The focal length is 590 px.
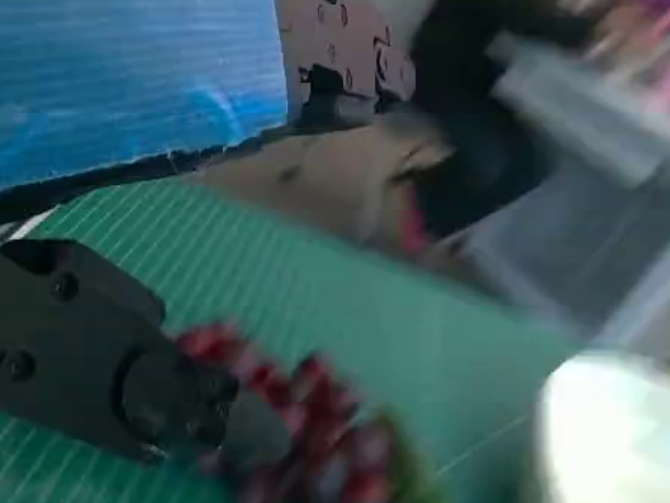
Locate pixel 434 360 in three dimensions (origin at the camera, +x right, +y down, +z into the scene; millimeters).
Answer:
(65, 72, 394)

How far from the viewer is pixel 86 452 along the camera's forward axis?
0.246 m

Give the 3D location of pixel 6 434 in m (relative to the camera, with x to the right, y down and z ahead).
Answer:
(-0.137, 0.077, 0.236)

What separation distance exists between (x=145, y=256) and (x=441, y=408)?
0.675ft

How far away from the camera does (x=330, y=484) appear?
0.221m

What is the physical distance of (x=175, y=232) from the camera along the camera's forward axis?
402 mm

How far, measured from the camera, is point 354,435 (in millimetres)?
239

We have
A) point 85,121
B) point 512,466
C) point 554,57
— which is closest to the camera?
point 85,121

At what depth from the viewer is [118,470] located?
24.5 centimetres

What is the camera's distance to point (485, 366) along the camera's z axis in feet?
1.353

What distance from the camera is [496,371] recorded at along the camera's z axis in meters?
0.412

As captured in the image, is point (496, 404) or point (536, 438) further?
point (496, 404)

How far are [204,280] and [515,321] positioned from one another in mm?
255

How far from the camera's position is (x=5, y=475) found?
222 mm

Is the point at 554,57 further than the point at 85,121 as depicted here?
Yes

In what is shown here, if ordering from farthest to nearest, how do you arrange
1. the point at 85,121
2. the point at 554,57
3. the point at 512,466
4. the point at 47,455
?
the point at 554,57 > the point at 512,466 > the point at 47,455 > the point at 85,121

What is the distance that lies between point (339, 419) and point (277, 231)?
0.234 m

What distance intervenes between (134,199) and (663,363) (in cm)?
201.1

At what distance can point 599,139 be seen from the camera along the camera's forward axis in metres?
1.575

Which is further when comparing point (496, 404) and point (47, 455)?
point (496, 404)

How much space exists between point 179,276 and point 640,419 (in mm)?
293

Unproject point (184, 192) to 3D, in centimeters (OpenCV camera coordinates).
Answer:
(-11.6, -4.6, 45.0)

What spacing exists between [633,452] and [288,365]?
21.3 cm
